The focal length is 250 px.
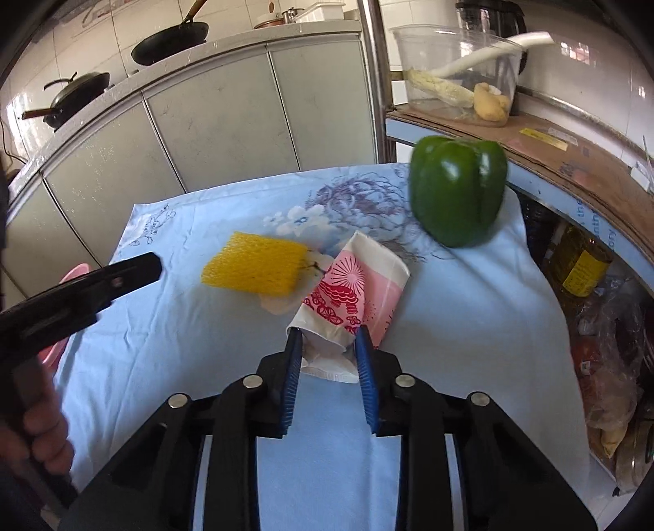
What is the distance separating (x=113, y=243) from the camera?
583 mm

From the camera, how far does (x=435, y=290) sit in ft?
0.549

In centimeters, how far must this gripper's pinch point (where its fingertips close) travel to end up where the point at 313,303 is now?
2.1

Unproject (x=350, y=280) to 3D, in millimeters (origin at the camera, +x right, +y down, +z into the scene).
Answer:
(14, 6, 149)

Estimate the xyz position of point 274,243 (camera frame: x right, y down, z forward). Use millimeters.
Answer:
(-44, -21, 201)

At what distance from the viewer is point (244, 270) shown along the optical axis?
0.189m

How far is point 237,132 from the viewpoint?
66.1 cm

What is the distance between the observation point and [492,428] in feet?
0.161

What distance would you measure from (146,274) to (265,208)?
0.541 ft

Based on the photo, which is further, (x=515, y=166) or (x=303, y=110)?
(x=303, y=110)

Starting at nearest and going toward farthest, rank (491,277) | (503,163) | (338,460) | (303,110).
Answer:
(338,460)
(503,163)
(491,277)
(303,110)

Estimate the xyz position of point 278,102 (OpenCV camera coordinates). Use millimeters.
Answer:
(-160, -540, 673)

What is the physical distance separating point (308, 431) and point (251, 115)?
0.813 metres

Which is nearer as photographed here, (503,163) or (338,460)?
(338,460)

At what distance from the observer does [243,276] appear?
18.8 centimetres

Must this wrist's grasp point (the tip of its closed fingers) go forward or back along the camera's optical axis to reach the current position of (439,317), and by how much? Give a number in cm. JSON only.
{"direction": "forward", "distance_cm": 2.3}

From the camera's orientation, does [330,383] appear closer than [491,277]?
Yes

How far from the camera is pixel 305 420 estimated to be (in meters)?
0.125

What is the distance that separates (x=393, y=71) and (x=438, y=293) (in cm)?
40.2

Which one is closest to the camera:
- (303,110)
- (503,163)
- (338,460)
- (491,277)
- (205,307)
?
(338,460)

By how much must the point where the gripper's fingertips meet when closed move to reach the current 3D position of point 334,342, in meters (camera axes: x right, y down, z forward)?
(0.002, 0.000, -0.005)

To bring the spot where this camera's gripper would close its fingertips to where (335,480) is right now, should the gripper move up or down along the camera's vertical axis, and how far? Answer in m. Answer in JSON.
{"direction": "down", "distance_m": 0.074}

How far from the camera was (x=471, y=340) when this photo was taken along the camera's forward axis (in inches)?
5.37

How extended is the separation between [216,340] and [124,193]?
0.694 metres

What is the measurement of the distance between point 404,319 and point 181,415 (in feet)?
0.453

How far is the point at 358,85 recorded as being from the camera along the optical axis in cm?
77.4

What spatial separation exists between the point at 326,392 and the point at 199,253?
0.194 m
